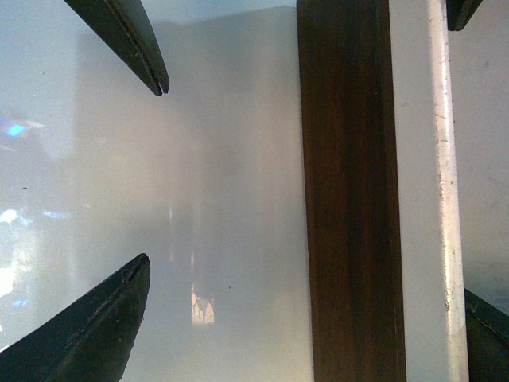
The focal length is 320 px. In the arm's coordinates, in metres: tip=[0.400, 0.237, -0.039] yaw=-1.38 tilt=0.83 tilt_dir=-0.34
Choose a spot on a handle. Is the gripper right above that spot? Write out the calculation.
Handle: at (445, 199)
Where the gripper would land: (170, 255)
Offset right in the image ≈ 0.012 m
Offset up in the image ≈ 0.017 m
Image right, in the arm's axes = (cos(yaw), sin(yaw)) = (cos(-1.38), sin(-1.38)) = (0.190, -0.982)
Image up, in the arm's axes = (-sin(yaw), cos(yaw)) = (0.982, 0.190)
Move = offset right · image right + offset up · image up = 0.012 · (0.190, -0.982) + 0.017 · (0.982, 0.190) = (0.019, -0.009) m
Goal = tip + move = (0.400, 0.237) + (0.019, -0.009) = (0.419, 0.228) m
Length of the move = √(0.019² + (-0.009)²) = 0.021 m
Lined up (within 0.02 m)? 0.021 ≥ 0.02, so no
